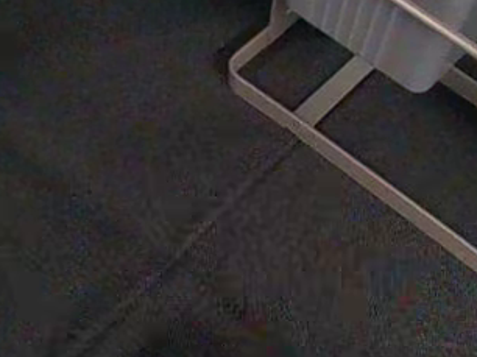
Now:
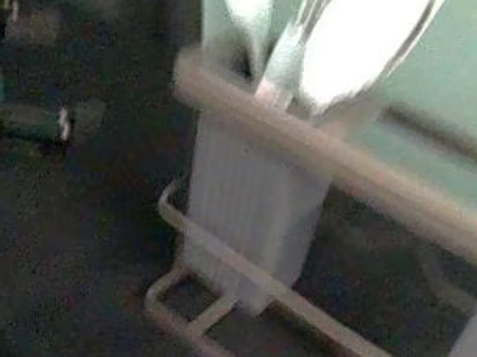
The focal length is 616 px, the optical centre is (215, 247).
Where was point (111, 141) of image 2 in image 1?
out of view
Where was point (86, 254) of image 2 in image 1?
[130, 7]
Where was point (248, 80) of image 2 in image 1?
out of view
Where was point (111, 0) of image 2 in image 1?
out of view
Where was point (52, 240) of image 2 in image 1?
out of view
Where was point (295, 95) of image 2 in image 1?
out of view
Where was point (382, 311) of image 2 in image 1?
out of view
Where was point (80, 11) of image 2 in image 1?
out of view
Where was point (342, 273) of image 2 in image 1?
out of view
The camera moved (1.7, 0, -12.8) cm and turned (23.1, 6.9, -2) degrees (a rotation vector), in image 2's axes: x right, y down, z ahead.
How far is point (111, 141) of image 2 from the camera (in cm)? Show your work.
In image 1: out of view, so can't triangulate
Estimated depth: about 50.1 cm
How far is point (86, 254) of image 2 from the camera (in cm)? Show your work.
In image 1: (130, 7)
Lens distortion: small
Corrected for the turn = (130, 7) rotated by (-23.1, -6.9, 2) degrees = (64, 261)
Parallax in x = 64 - 86 = -22 px
Pixels from centre = 64 - 215 = -151 px
Depth = (focal length * move right - pixels from centre * move ahead) / parallax = (616 * 1.7 - (-151) * (-12.8)) / (-22) = (1047.2 - 1932.8) / (-22) = -885.6 / (-22) = 40.3 cm
